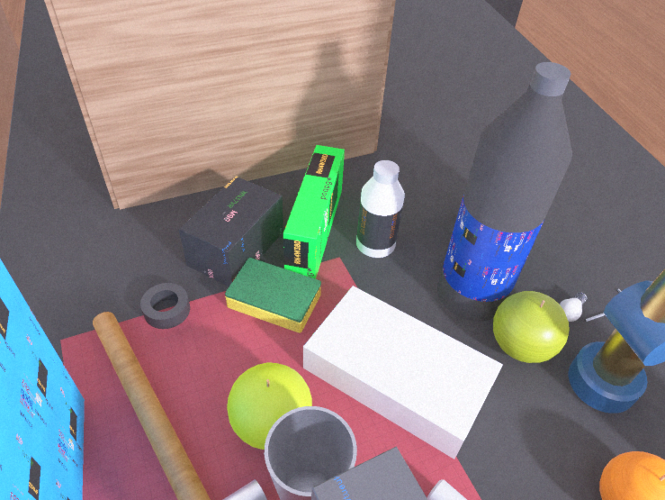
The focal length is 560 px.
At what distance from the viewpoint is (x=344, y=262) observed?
74.1cm

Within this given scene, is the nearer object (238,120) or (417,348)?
(417,348)

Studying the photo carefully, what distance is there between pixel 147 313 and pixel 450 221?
431 millimetres

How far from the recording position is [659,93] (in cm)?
241.9

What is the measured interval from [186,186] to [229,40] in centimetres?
22.4

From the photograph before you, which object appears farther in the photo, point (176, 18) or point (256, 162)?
point (256, 162)

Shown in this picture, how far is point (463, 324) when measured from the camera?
68.1 cm

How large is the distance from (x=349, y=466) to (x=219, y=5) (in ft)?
1.689

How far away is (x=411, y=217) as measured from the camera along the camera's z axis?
0.806 meters

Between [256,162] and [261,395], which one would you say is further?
[256,162]

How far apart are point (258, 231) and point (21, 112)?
52.9 cm

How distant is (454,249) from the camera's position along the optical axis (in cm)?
63.8

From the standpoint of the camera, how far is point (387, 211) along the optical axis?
68.8 cm

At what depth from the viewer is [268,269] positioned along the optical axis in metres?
0.690

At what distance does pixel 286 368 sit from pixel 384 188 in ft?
0.823

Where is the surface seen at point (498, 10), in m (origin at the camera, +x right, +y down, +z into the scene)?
(0.647, -0.930, 2.182)

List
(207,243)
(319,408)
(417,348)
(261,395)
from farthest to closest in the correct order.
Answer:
(207,243), (417,348), (261,395), (319,408)

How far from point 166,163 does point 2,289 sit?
1.238 feet

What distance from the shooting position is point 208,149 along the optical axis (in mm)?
777

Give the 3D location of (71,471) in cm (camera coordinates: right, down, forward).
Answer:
(-23.7, 20.2, 50.7)

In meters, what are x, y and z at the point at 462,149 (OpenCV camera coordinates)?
(0.215, -0.166, 0.921)

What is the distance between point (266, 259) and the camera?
2.424ft

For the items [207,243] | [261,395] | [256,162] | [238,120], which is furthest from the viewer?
[256,162]
